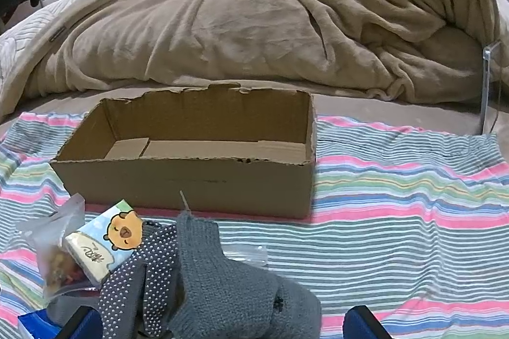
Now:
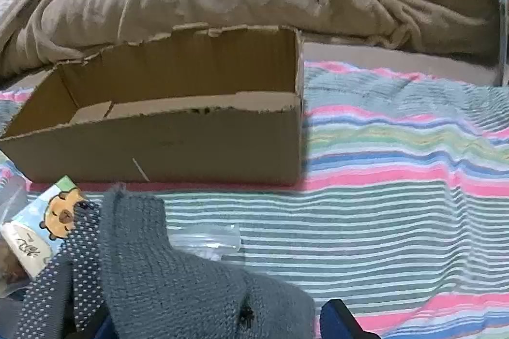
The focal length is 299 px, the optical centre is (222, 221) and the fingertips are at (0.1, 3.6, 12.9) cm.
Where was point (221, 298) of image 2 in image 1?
[264, 290]
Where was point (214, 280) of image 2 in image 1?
[258, 278]
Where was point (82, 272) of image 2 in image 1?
[153, 273]
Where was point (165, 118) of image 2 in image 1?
[215, 163]
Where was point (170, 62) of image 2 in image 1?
[204, 110]
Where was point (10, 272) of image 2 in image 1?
[66, 275]
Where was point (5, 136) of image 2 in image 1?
[60, 158]
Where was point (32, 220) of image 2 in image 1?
[96, 232]
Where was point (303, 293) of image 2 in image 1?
[313, 295]
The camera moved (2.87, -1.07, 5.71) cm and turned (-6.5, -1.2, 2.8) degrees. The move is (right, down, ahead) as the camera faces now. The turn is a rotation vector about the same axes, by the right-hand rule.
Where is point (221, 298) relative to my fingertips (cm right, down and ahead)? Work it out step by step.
In image 1: (264, 290)
Lens distortion: small
With the camera's turn undone = (264, 290) rotated by (6.5, 1.2, -2.8) degrees = (272, 253)
Parallax in x = 272 - 221 = 51 px
Pixels from centre = 272 - 222 = 50 px
Depth = (focal length · move right - pixels from centre · move ahead) / parallax = (299 · 2.87 - 50 · 5.71) / 51 = (858.13 - 285.5) / 51 = 572.63 / 51 = 11.2 cm
Right of the camera = (x - centre x) · depth / focal length = (221 - 222) · 11.2 / 299 = 0.0 cm
Down from the camera = (y - centre y) · depth / focal length = (298 - 221) · 11.2 / 299 = 2.9 cm
Offset = (right, down, depth) - fingertips = (0.0, 2.9, 11.2) - (0.1, 3.6, 12.9) = (-0.1, -0.7, -1.7) cm
Would the fingertips close on that exact spot? maybe
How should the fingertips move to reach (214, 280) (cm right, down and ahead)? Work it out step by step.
In image 1: (258, 278)
Lens distortion: small
With the camera's turn undone = (258, 278) rotated by (6.5, 1.2, -2.8) degrees = (266, 242)
Parallax in x = 266 - 214 = 52 px
Pixels from centre = 266 - 222 = 44 px
Depth = (focal length · move right - pixels from centre · move ahead) / parallax = (299 · 2.87 - 44 · 5.71) / 52 = (858.13 - 251.24) / 52 = 606.89 / 52 = 11.7 cm
Right of the camera = (x - centre x) · depth / focal length = (214 - 222) · 11.7 / 299 = -0.3 cm
Down from the camera = (y - centre y) · depth / focal length = (280 - 221) · 11.7 / 299 = 2.3 cm
Offset = (right, down, depth) - fingertips = (-0.3, 2.3, 11.7) - (0.1, 3.6, 12.9) = (-0.4, -1.3, -1.2) cm
Would the fingertips close on that exact spot? maybe
